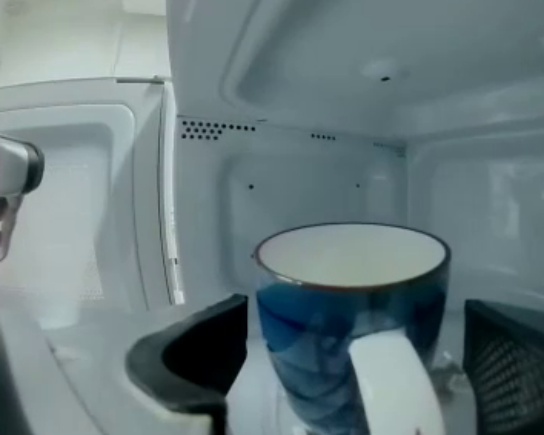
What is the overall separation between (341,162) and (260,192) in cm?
10.3

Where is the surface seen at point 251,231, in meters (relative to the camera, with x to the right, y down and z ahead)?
(-0.020, 0.013, 0.231)

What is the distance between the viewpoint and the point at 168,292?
21.0 centimetres

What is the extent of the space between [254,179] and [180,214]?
0.235ft

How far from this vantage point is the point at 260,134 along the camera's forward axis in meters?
0.21

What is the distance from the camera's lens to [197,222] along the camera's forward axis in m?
0.20

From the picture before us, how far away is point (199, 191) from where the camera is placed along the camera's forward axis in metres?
0.20

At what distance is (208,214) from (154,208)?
0.04 m

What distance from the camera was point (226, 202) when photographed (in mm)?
214

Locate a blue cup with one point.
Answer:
(352,325)

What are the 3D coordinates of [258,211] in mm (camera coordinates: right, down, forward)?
(-13, -6, 231)

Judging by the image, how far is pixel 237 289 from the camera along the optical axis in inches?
9.09

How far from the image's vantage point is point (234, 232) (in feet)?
0.73

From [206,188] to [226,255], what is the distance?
0.209 feet

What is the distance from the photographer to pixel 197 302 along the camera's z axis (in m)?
0.22
